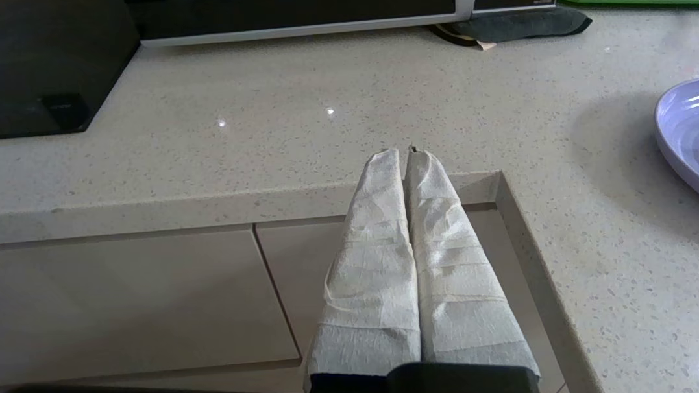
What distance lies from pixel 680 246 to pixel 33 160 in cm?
50.6

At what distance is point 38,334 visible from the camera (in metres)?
0.444

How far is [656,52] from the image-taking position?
1.381 feet

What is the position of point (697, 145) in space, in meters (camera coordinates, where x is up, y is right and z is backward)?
(0.042, 0.286, -0.331)

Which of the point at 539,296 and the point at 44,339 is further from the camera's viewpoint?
the point at 44,339

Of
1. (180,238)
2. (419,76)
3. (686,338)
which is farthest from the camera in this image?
(419,76)

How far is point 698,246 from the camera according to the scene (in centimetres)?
26.6

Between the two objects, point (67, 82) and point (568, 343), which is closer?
point (568, 343)

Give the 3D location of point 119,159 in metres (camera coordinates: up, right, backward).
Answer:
(0.032, -0.198, -0.360)

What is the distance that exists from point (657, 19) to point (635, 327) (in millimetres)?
422

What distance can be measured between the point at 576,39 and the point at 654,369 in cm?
36.8

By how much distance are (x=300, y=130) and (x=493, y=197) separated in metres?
0.180

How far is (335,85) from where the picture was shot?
43.4 centimetres

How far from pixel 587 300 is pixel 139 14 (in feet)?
1.599

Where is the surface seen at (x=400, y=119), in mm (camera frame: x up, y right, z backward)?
(72, 46, -385)

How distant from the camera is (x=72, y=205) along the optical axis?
0.328 meters

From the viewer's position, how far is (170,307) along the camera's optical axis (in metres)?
0.404

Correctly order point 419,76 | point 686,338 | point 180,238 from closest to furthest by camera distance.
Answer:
point 686,338, point 180,238, point 419,76

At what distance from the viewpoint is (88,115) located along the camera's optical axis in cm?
39.4

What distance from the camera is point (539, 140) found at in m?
0.343

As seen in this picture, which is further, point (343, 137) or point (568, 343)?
point (343, 137)

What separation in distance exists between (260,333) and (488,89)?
0.353 metres

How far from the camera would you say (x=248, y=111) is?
406 mm
